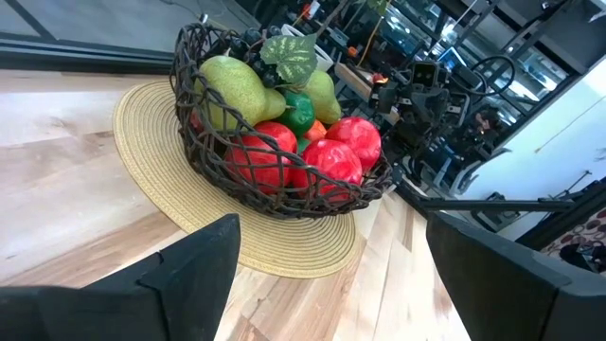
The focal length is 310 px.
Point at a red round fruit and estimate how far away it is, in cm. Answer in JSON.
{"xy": [352, 131], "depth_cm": 41.4}
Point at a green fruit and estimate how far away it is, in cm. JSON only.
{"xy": [318, 89], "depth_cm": 46.0}
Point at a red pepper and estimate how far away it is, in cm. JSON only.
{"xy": [327, 154], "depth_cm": 33.9}
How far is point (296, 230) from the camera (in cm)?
38.5
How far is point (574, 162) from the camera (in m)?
4.67
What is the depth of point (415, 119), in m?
0.59
